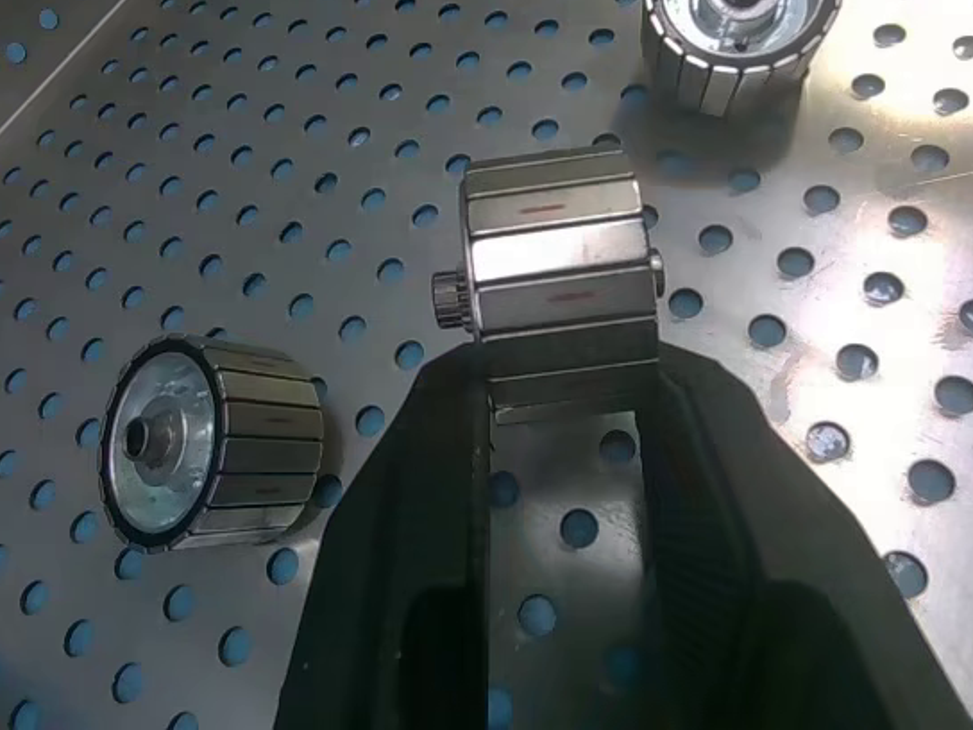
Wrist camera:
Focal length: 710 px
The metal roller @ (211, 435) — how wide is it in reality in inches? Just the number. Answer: 1.5
